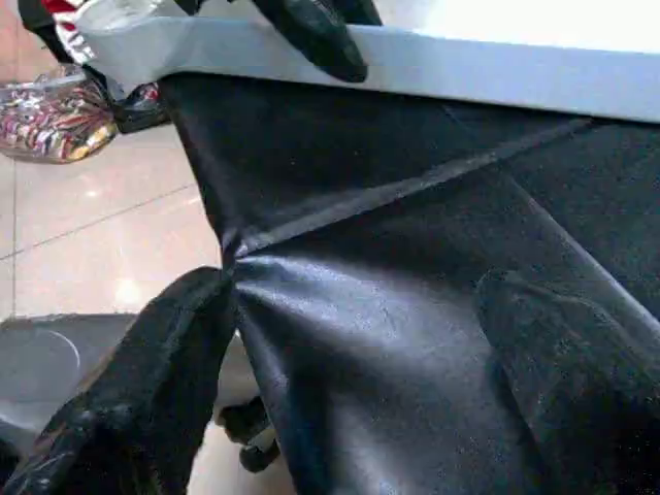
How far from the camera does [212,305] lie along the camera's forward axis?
0.280ft

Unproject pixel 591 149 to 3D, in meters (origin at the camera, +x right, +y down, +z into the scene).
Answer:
(0.124, -0.045, 0.188)

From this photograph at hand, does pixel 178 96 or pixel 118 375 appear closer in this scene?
pixel 118 375

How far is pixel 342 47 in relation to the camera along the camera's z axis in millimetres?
192

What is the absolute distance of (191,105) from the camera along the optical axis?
0.233 m

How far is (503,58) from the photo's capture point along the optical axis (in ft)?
0.621

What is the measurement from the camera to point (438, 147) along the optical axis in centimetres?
19.6

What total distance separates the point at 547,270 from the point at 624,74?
0.102m

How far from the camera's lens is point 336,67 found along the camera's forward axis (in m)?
0.199

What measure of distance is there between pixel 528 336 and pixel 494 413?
0.057m

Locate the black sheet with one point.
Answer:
(413, 257)

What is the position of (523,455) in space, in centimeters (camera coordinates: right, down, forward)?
(5.9, 6.2, 11.8)

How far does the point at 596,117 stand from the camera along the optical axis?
19.8 centimetres

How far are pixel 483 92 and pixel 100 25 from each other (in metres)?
0.224

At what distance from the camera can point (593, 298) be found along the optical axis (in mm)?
145

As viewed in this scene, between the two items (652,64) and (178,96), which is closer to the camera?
(652,64)
